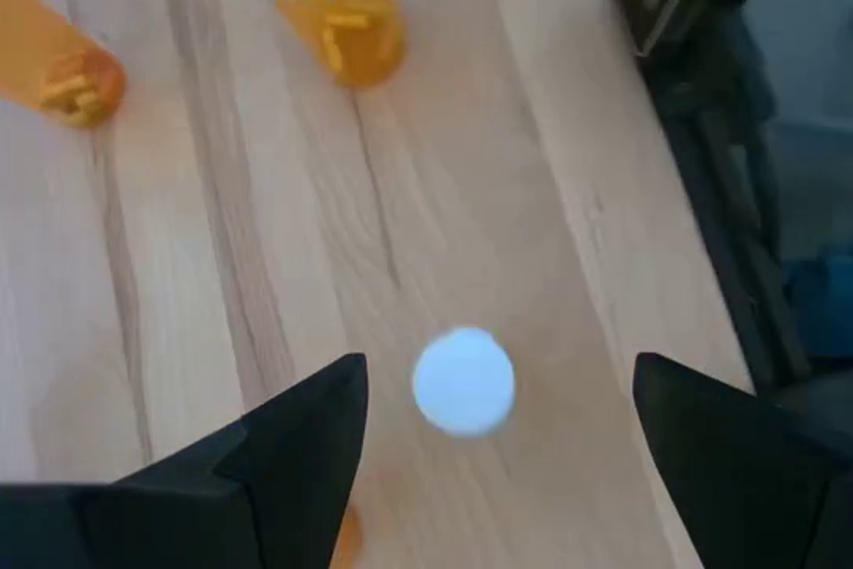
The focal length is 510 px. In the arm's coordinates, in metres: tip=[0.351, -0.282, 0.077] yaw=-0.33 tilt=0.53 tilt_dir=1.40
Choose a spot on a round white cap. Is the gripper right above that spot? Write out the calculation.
Round white cap: pixel (462, 381)
Spot straight below the gripper: (505, 379)
Offset right in the image ≈ -0.011 m
Offset up in the image ≈ -0.001 m
Image right, in the arm's axes = (cos(yaw), sin(yaw)) = (cos(-0.33), sin(-0.33)) = (0.946, -0.324)
Image up, in the arm's axes = (-sin(yaw), cos(yaw)) = (0.324, 0.946)
Move = offset right * image right + offset up * image up = -0.011 * (0.946, -0.324) + (-0.001) * (0.324, 0.946) = (-0.011, 0.003) m
Goal = tip + move = (0.351, -0.282) + (-0.011, 0.003) = (0.340, -0.279) m
Length of the move = sqrt((-0.011)^2 + 0.003^2) = 0.011 m
Lined up (within 0.02 m)? 0.011 < 0.02, so yes
